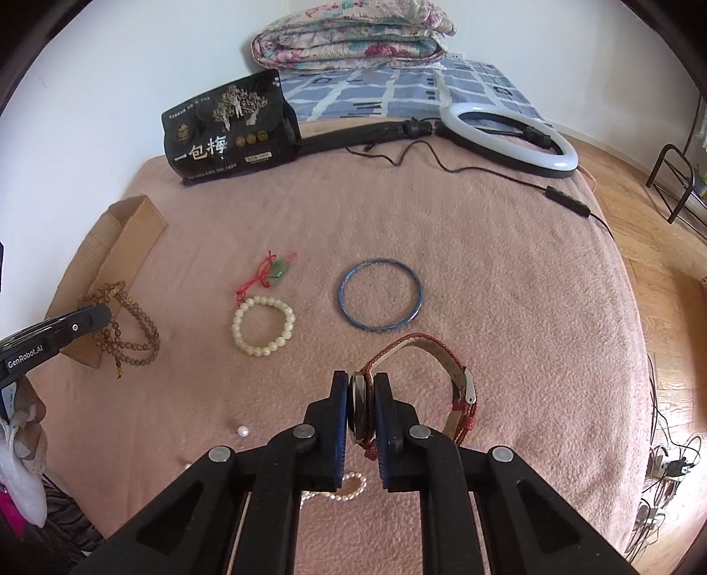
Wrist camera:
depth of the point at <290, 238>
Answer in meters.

Roughly 0.275 m.

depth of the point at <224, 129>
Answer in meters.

Roughly 0.321 m.

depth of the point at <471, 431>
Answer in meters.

Roughly 0.165 m.

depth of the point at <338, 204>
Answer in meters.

Roughly 0.293 m.

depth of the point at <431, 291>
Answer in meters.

Roughly 0.222 m.

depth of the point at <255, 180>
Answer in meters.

Roughly 0.351 m.

